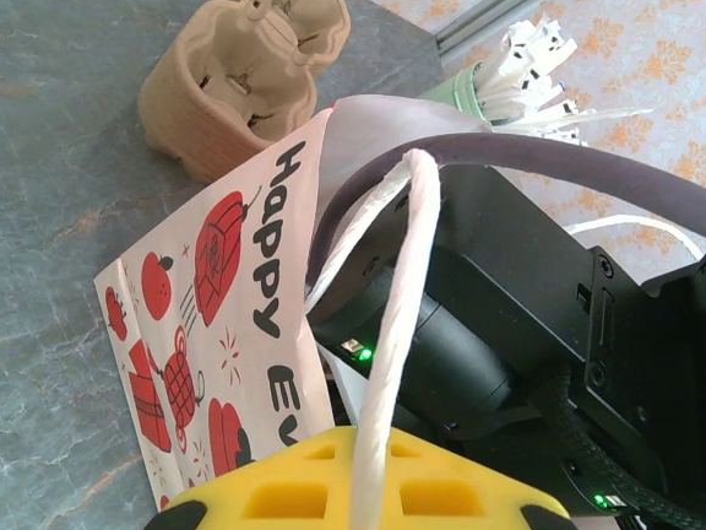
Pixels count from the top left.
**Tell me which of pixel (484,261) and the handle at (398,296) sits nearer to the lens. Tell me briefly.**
That's the handle at (398,296).

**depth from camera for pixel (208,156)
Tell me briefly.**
Approximately 0.349 m.

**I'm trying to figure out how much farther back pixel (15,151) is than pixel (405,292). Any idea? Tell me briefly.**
About 0.249 m further away.

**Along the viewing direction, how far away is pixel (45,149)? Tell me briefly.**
Estimated at 0.340 m.

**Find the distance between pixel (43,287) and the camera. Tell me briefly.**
That's 0.318 m.

